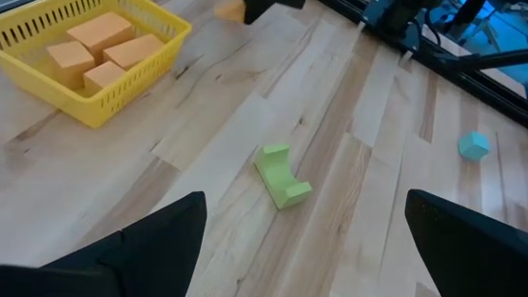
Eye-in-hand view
- Suppose the orange cube at (127, 53) is rotated so it points at the light green block at (288, 191). Does it then point right or left in the camera's view?
- right
- Should the camera swing right or left to bring the orange cube at (127, 53) toward the centre of the view?
- left
